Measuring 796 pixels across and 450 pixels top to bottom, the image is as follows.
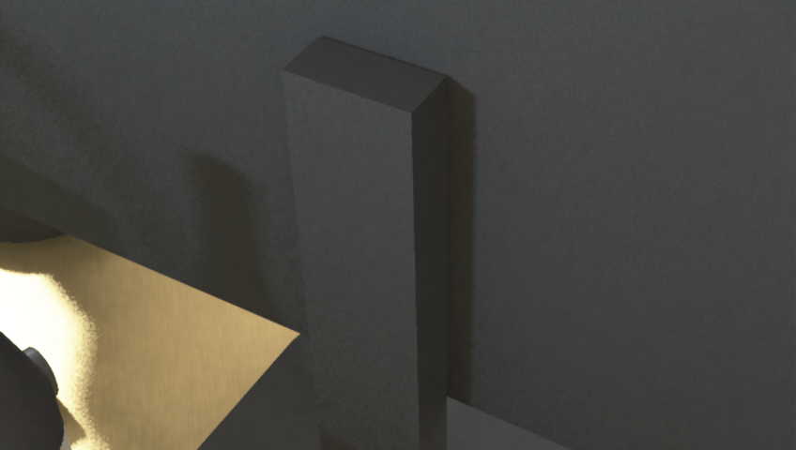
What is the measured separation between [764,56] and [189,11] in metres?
0.24

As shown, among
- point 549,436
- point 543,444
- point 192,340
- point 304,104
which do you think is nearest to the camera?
point 304,104

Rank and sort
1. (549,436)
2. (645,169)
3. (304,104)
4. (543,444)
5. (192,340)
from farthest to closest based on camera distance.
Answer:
(192,340) → (543,444) → (549,436) → (304,104) → (645,169)

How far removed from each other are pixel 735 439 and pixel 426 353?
129 millimetres

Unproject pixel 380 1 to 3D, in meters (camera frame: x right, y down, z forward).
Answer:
(-0.006, -0.080, 0.468)

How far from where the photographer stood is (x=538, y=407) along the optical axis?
562mm

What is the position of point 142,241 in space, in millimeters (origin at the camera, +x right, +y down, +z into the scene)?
(-127, 8, 648)

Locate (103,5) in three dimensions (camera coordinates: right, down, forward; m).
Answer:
(-0.124, -0.093, 0.552)

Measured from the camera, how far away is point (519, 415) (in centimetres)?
57.2

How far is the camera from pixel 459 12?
45.2cm

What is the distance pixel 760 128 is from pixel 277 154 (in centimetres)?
21.4

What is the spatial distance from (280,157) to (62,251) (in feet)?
1.04

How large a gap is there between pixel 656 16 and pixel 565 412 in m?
0.20

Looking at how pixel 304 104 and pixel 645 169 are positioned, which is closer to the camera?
pixel 645 169

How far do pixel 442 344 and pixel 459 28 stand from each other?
0.524ft

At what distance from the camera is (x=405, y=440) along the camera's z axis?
1.909ft

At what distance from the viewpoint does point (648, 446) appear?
0.54m

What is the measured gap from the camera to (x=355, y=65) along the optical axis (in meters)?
0.48

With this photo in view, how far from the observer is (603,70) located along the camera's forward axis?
1.427 ft

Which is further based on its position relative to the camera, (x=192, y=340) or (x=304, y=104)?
(x=192, y=340)

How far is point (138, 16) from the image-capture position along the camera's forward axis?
544mm

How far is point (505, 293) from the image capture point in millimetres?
528

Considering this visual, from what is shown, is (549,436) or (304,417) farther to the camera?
(304,417)
